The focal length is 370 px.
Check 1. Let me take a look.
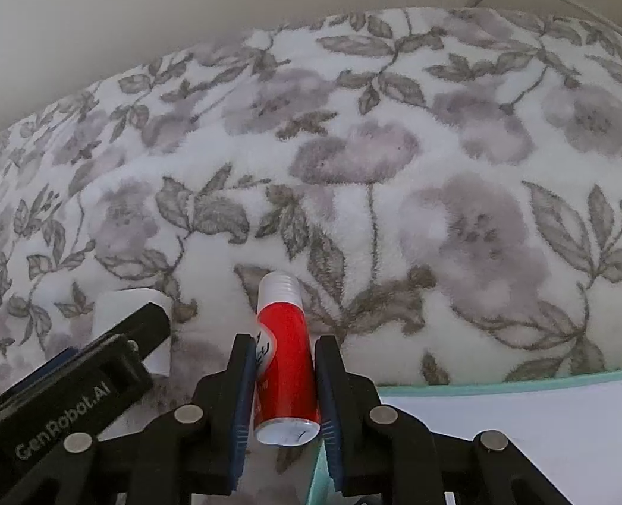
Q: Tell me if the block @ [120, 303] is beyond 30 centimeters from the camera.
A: No.
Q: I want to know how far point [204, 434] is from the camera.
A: 7 centimeters.
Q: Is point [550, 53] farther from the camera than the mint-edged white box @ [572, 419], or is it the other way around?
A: Point [550, 53].
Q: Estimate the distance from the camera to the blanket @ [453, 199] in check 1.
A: 17 centimeters.
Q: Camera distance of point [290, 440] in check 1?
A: 11 centimeters.
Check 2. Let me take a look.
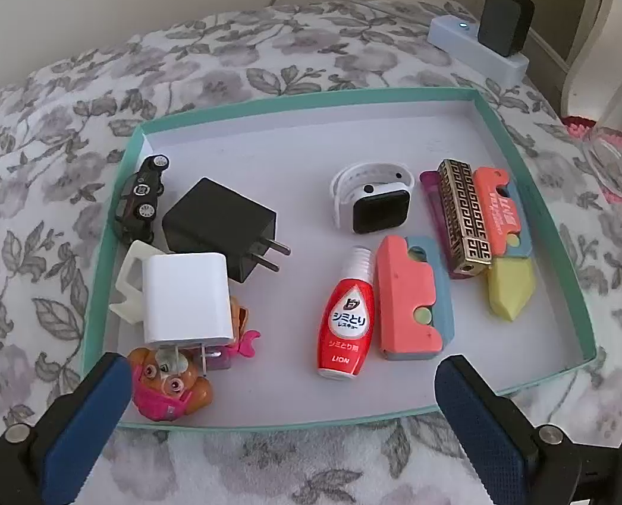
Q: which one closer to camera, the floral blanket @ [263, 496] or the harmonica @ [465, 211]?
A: The floral blanket.
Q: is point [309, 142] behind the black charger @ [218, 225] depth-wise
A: Yes.
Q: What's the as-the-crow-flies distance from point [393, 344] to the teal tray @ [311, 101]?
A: 20 centimeters.
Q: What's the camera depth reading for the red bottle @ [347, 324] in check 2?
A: 19 centimeters.
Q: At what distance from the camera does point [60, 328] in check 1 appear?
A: 20 centimeters.
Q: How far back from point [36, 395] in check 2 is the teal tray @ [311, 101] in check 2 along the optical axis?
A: 9 centimeters.
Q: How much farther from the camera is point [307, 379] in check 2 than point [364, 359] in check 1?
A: 4 centimeters.
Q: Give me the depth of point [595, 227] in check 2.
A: 23 centimeters.
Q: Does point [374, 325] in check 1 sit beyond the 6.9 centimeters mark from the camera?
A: Yes.
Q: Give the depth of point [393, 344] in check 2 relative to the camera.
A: 18 centimeters.
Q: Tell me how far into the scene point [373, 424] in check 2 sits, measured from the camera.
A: 18 centimeters.
